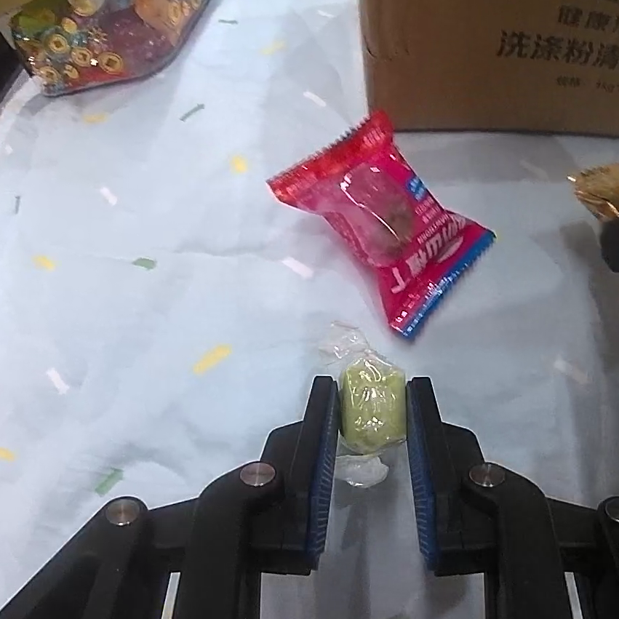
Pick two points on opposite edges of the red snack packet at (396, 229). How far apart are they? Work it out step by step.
Physical span ≈ 6.8 cm
Opposite edges: (325, 148), (449, 288)
Span in pixels = √((449 - 325)² + (288 - 148)²) = 187 px
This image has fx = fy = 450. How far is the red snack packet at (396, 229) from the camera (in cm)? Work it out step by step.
Distance from the camera = focal length · physical span / span in pixels = 450 · 6.8 / 187 = 16.4 cm
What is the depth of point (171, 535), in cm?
6.5
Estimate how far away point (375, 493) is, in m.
0.135
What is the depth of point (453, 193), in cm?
18.8
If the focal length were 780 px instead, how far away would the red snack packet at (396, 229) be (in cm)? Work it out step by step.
Distance from the camera = focal length · physical span / span in pixels = 780 · 6.8 / 187 = 28.4 cm
